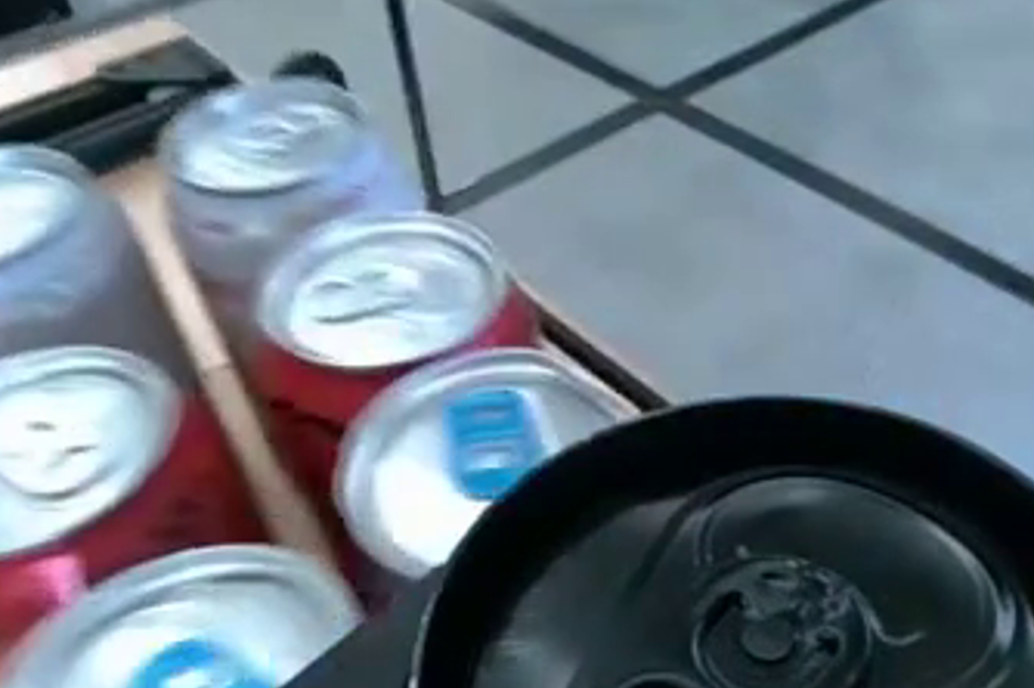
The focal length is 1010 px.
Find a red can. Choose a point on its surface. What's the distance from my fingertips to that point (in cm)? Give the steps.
Where the fingertips would meet: at (737, 630), depth ≈ 10.9 cm
Red can: at (388, 289), depth ≈ 22.2 cm
Ahead = object depth − fingertip depth = 22.2 − 10.9 = 11.3 cm
Right of the fingertips ≈ -6.6 cm
Down from the fingertips ≈ -5.5 cm
Straight-line distance = √(ahead² + right² + down²) = √(11.3² + (-6.6)² + (-5.5)²) = 14.2 cm
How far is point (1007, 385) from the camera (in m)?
1.640
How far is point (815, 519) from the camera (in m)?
0.089
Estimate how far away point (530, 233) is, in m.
1.973
